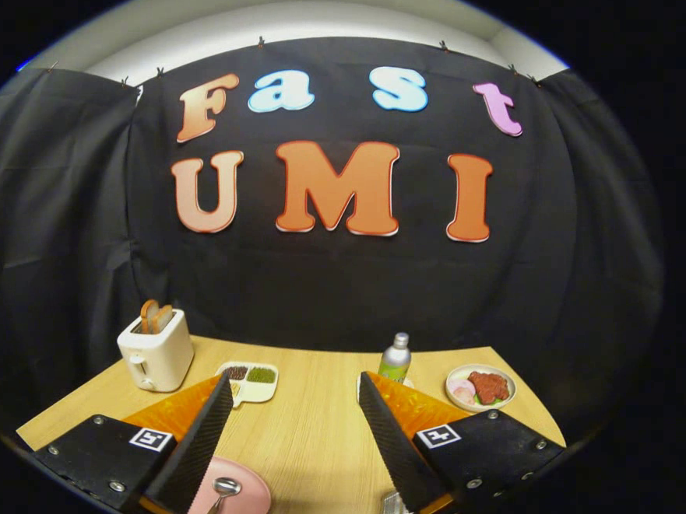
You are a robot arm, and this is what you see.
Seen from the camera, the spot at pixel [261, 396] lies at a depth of 17.3 inches.
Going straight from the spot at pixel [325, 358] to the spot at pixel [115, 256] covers 33.8 inches.
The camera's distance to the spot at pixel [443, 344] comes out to 30.5 inches.
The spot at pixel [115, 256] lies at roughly 26.3 inches from the camera.
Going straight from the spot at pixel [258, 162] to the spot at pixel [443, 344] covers 35.1 inches.
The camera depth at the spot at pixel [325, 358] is 25.9 inches.
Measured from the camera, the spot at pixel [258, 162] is 27.1 inches away.
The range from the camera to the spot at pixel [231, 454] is 10.5 inches.
